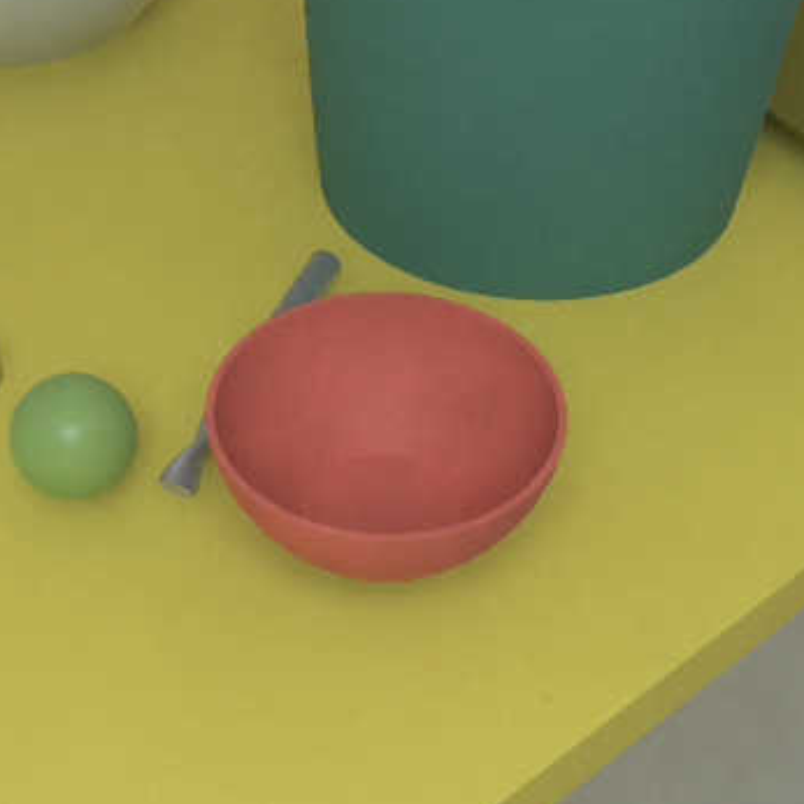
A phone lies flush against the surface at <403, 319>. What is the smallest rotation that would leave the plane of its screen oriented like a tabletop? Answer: Approximately 78°.
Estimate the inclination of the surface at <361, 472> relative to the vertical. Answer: Approximately 90°.
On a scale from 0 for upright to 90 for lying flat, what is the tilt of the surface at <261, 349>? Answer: Approximately 11°.
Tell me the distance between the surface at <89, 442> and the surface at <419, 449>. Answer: Approximately 103 mm.
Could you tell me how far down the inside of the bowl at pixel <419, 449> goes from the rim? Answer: Approximately 45 mm.
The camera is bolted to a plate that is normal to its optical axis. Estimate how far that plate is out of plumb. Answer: Approximately 43°.
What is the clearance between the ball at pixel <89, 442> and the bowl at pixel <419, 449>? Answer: Approximately 31 mm.
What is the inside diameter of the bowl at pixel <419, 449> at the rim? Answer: Approximately 96 mm.
